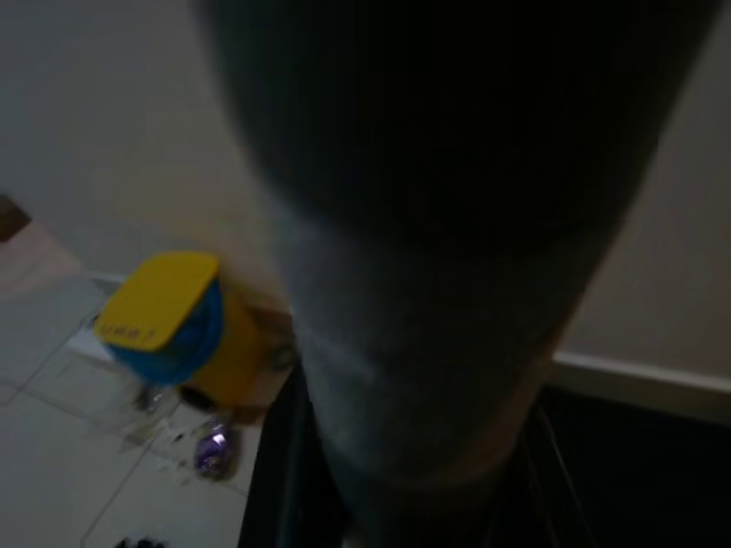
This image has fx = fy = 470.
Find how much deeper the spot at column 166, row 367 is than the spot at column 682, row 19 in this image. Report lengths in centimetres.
79.8 cm
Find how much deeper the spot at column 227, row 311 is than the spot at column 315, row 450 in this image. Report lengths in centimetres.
84.0 cm
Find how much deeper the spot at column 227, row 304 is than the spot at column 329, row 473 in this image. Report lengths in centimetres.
84.1 cm
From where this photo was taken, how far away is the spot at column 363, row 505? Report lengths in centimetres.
6.5 cm
